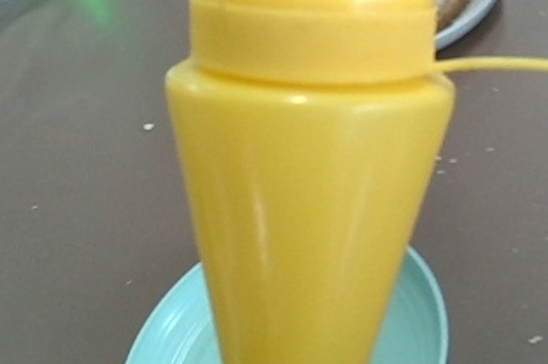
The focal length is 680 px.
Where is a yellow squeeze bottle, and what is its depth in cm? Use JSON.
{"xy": [309, 104], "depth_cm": 8.8}
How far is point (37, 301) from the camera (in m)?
0.52
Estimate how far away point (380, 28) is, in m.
0.09
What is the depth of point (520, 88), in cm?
51.0
